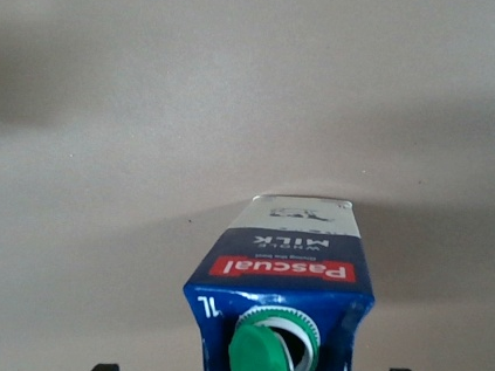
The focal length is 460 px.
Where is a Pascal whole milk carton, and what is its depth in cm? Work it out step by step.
Location: (281, 295)
Opposite edges: (200, 329), (352, 341)
Size in pixels = √((352 − 200)² + (341 − 329)²) = 152 px
Actual size ≈ 5.6 cm
Depth = focal length × actual size / size in pixels = 460 × 5.6 / 152 = 16.9 cm
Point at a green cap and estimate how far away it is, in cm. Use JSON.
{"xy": [260, 368], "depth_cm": 14.8}
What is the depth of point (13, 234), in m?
0.373
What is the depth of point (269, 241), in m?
0.221
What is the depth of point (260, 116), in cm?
33.5
